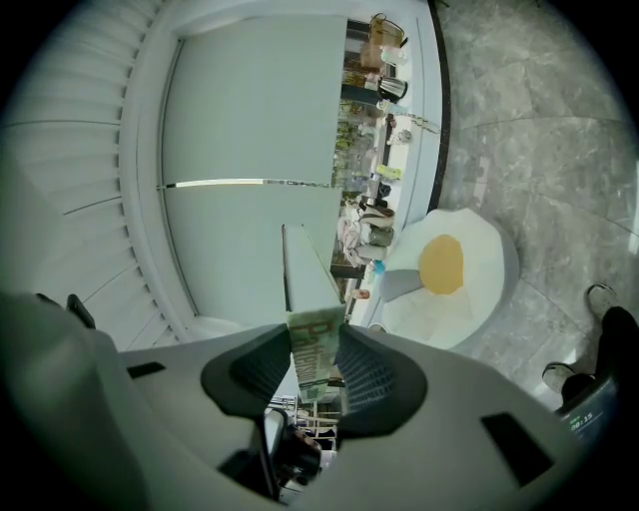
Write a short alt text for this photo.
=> A gripper holds a pale green packet near a window with lowered blinds and a cluttered sill.
How far does pixel x=339, y=235 lie from the point of view of this shot? Use inches. Round it.
=> 65
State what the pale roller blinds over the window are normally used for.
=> Blocking out sunlight
please estimate depth for the point seen at x=312, y=349
Use inches. Round it.
=> 4
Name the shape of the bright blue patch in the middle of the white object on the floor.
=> The patch on the white object is yellow rather than blue, and it is roughly round.
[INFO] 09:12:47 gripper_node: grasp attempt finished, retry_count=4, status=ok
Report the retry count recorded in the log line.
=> 4
